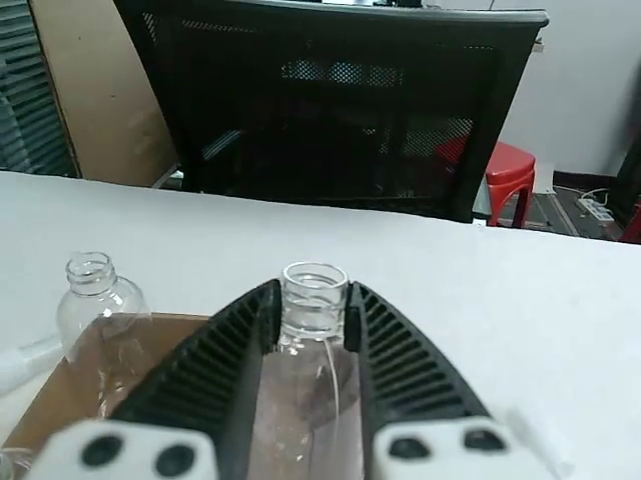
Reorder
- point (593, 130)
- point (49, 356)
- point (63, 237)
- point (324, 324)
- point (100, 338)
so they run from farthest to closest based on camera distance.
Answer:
point (593, 130), point (63, 237), point (49, 356), point (100, 338), point (324, 324)

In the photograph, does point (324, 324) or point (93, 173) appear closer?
point (324, 324)

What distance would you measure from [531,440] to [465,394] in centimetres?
21.7

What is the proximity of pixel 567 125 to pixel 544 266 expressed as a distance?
1.956 m

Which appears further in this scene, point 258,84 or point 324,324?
point 258,84

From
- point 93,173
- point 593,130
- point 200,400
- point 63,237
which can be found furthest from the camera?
point 593,130

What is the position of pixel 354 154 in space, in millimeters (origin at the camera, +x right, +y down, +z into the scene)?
(36, -123, 648)

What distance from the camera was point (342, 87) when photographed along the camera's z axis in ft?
1.889

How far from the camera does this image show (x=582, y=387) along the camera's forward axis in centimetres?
31.3

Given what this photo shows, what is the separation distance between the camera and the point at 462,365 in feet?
1.059

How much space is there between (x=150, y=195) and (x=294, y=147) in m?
0.223

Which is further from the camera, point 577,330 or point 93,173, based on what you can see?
point 93,173

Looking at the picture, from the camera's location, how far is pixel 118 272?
39.0 cm

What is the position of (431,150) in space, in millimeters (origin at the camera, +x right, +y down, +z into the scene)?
(144, -127, 636)

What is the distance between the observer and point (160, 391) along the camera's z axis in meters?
0.089

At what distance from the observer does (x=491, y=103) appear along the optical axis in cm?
56.3

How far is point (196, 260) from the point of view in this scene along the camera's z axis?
409mm

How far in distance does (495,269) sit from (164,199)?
0.349m

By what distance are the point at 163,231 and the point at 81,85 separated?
82.1 centimetres

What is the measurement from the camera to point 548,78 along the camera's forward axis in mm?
2001

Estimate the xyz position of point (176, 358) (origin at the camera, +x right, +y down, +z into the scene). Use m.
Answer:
(-0.033, 0.026, 0.099)

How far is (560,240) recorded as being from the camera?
1.541ft

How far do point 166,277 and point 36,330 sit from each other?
0.100 metres
